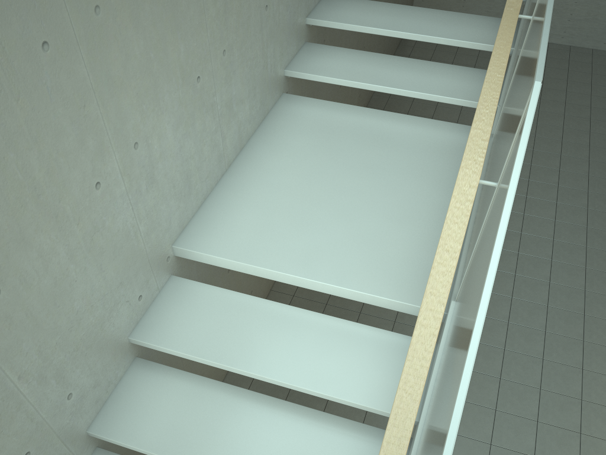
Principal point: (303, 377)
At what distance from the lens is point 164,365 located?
2.67 m

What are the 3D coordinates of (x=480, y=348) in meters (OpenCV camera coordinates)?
(1.54, -0.26, 4.36)

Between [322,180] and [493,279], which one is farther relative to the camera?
[322,180]

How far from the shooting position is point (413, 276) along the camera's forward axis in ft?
8.61

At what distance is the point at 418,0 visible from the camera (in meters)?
7.88

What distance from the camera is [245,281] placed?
403 cm

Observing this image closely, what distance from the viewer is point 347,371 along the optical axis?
2.46 metres

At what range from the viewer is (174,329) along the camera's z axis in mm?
2612

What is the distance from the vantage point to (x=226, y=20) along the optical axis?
2660 millimetres

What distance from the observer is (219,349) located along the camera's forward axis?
2539 mm

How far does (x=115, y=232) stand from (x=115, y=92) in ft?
1.81

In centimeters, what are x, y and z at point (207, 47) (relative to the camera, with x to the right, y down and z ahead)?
(-49, -168, 256)

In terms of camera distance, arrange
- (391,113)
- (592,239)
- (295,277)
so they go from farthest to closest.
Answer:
(592,239) > (391,113) > (295,277)

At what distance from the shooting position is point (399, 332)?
4456 millimetres

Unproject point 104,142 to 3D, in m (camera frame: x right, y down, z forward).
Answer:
(-0.80, -0.95, 2.02)

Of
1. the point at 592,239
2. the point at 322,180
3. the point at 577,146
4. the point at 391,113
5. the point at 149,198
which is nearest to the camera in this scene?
the point at 149,198

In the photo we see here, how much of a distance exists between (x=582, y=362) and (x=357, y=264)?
267 cm

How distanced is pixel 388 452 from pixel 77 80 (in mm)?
1695

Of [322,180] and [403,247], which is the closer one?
[403,247]

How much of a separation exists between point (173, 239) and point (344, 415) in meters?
1.92

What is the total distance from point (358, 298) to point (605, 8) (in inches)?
310

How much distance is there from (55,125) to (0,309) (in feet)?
2.19
